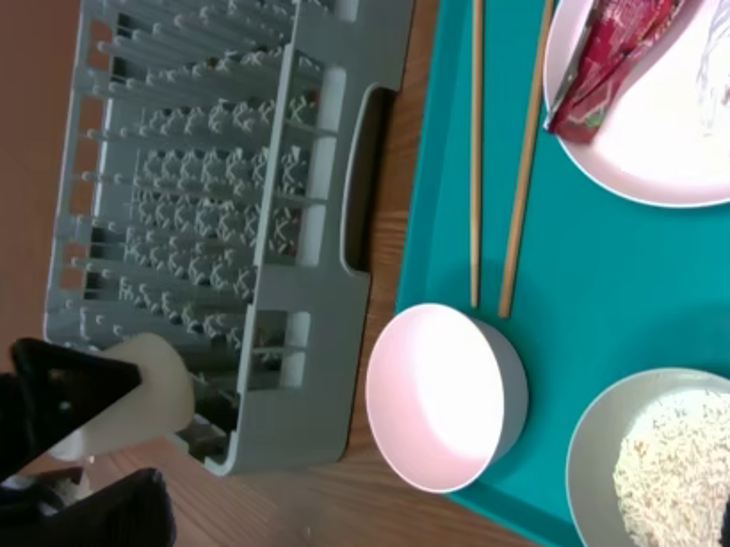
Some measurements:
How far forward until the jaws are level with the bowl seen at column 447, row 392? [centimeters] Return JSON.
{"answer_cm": 26.3}

